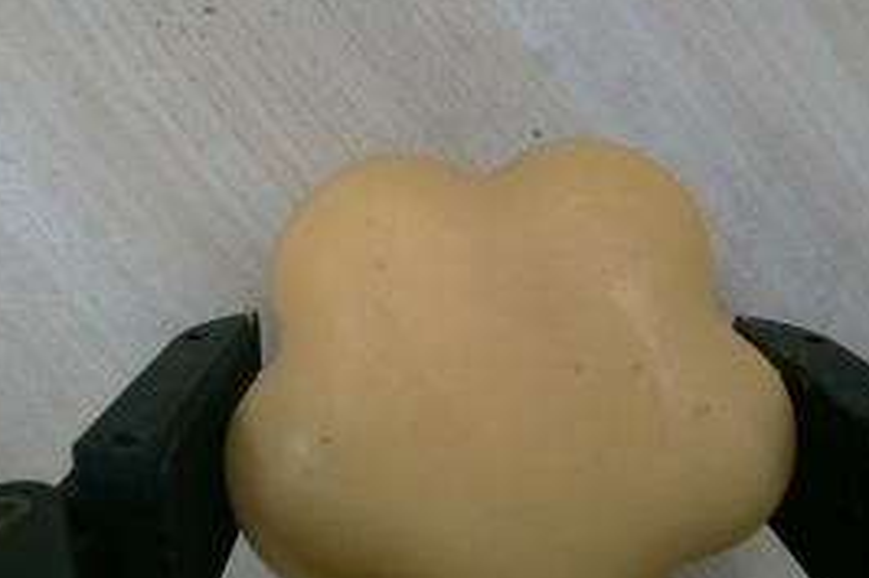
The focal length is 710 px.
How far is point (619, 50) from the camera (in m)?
0.114
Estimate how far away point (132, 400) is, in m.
0.073
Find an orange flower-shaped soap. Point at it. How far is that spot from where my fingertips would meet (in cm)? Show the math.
Where the fingertips would meet: pixel (486, 357), depth ≈ 11.2 cm
Orange flower-shaped soap: pixel (511, 429), depth ≈ 7.1 cm
Forward = object depth − fingertip depth = 7.1 − 11.2 = -4.1 cm
Right of the fingertips ≈ -0.1 cm
Down from the fingertips ≈ 0.5 cm
Distance = √(forward² + right² + down²) = √((-4.1)² + (-0.1)² + 0.5²) = 4.1 cm
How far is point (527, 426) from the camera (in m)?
0.071
